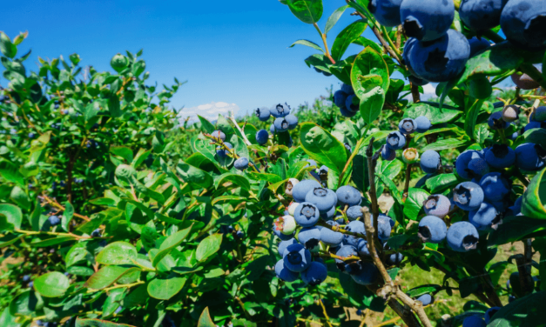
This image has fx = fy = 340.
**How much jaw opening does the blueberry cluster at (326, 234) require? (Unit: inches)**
2.8 inches

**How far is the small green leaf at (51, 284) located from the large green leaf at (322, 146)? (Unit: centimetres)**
30.0 centimetres

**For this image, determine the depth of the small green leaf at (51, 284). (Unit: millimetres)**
329 millimetres

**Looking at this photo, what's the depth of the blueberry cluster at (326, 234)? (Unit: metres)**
0.220 metres

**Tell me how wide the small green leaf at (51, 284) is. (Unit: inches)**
0.9 inches

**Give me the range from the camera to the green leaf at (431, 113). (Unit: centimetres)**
25.1 centimetres

